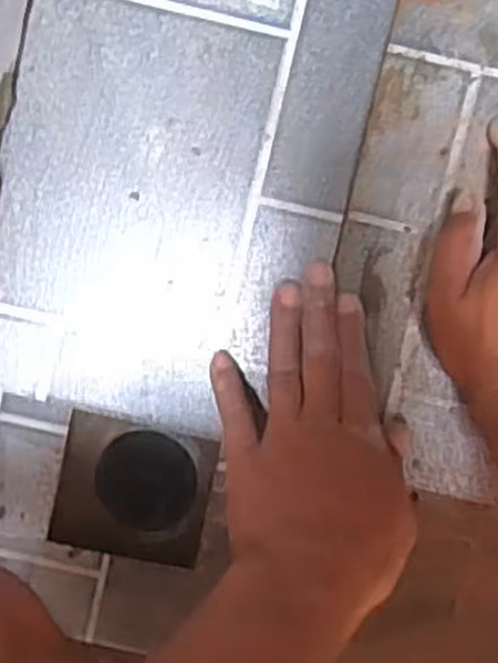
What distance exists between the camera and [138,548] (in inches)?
24.41

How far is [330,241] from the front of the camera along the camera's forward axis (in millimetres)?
499

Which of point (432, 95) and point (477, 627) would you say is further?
point (477, 627)

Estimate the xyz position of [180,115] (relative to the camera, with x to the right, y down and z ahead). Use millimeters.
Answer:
(-41, -131, 498)

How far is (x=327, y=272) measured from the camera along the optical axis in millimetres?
498

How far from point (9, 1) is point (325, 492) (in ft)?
1.05

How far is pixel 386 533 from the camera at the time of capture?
1.351ft

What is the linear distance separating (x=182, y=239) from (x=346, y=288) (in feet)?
0.34

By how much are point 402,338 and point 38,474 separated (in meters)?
0.29

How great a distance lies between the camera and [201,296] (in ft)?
1.66

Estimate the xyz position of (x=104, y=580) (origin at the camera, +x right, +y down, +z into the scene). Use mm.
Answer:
(-107, 185, 623)

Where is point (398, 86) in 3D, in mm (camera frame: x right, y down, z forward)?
(90, -147, 489)

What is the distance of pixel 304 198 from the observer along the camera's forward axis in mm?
497

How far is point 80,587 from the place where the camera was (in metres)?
0.63

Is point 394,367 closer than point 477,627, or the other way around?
point 394,367

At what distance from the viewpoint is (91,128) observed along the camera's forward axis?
50.0 centimetres

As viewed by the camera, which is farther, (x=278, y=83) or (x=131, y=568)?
(x=131, y=568)

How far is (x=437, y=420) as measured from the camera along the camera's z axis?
0.51 metres

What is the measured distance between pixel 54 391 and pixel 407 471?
0.23 meters

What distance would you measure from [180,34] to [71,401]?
23.5 centimetres

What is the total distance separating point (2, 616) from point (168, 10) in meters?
0.34
